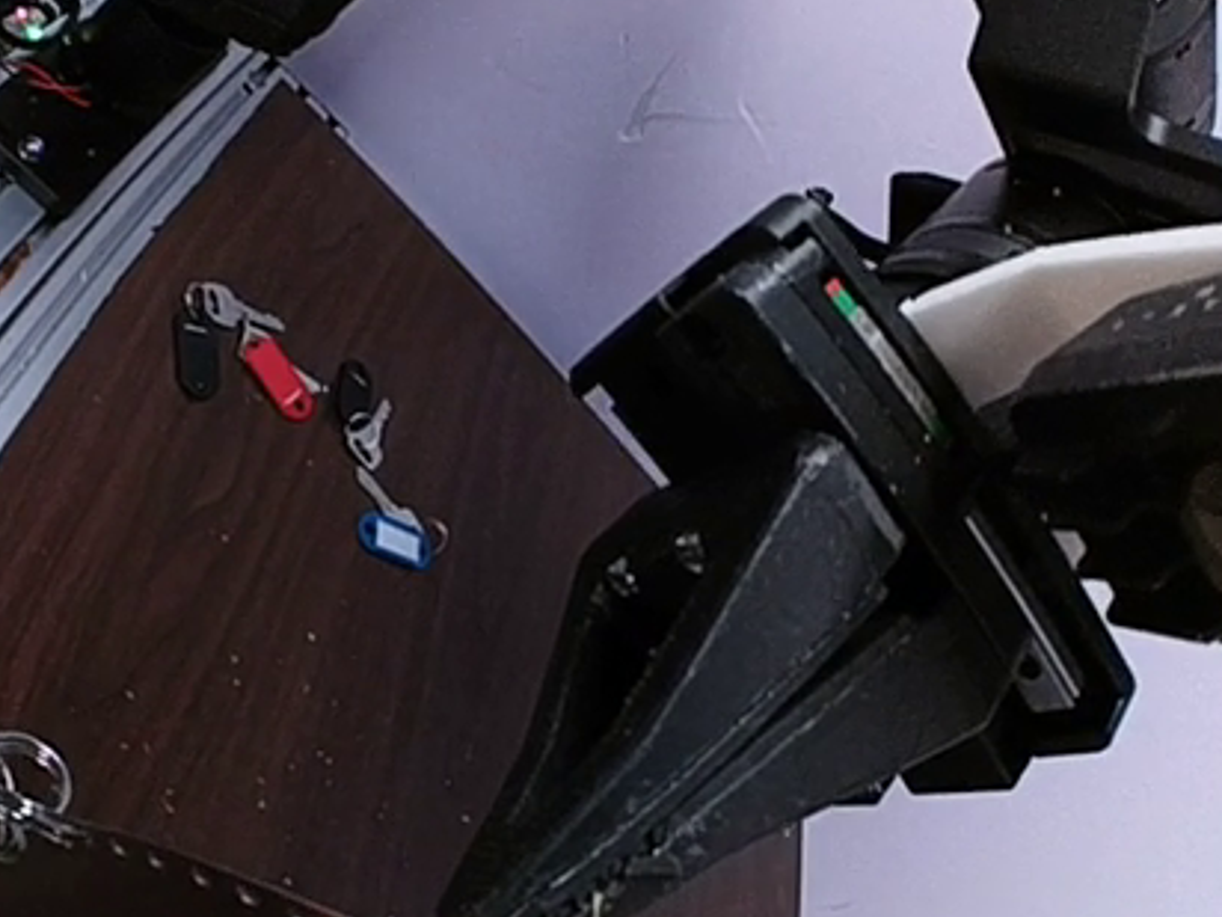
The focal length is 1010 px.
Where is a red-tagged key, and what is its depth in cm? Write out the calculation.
Position in the image: (265, 360)
Edges: (247, 335), (308, 416)
Size in pixels = sqrt((308 - 247)^2 + (416 - 335)^2) = 101 px
Real size: about 5.1 cm
Depth = focal length * real size / size in pixels = 1010 * 5.1 / 101 = 51.0 cm
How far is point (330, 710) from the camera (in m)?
0.456
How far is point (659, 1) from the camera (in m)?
0.560
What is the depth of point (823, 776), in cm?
12.6
